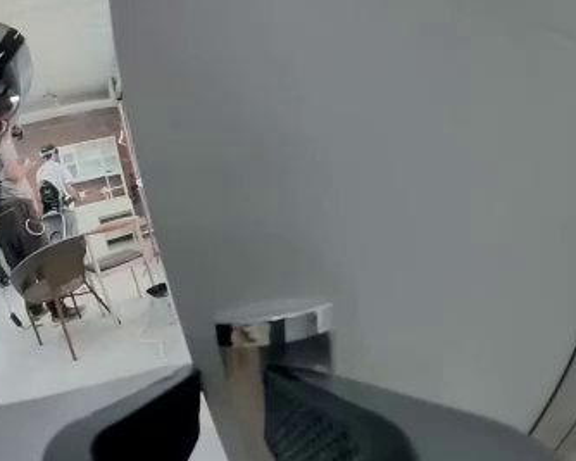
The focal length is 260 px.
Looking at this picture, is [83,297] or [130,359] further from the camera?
[83,297]

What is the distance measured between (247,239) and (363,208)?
0.159 feet

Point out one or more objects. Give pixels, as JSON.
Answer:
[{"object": "door panel", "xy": [388, 113]}]

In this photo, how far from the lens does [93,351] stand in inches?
46.21

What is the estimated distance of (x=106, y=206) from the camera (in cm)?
367.5

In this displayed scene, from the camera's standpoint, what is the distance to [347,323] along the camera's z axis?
0.357 feet

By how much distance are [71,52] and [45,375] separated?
3618mm

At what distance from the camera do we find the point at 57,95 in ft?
9.205

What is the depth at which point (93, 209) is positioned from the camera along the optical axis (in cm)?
350.8

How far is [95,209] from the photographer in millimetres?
3532

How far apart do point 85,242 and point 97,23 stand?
8.810 ft

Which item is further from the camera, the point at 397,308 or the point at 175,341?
the point at 175,341

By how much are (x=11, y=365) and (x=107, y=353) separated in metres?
0.754

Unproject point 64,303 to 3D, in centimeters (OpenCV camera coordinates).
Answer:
(-168.7, 55.9, 150.0)

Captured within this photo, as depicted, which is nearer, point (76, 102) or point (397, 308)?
point (397, 308)

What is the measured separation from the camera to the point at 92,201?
3.503 meters

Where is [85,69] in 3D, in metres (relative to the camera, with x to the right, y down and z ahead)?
(-2.802, -2.393, 2.712)

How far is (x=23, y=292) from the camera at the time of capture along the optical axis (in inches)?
40.86
